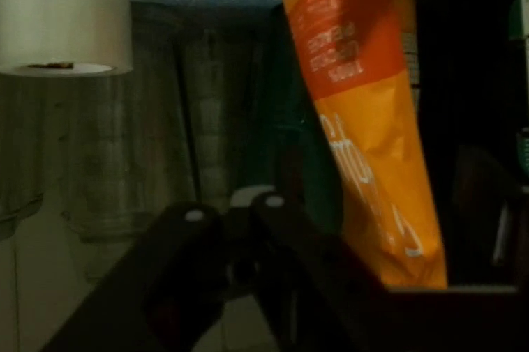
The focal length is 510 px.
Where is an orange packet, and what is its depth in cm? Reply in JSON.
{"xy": [344, 18], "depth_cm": 19.9}
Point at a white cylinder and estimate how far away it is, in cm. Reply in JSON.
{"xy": [61, 18], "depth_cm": 21.0}
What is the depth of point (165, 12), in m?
0.318
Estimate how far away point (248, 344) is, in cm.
48.5
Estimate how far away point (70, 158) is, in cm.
37.6
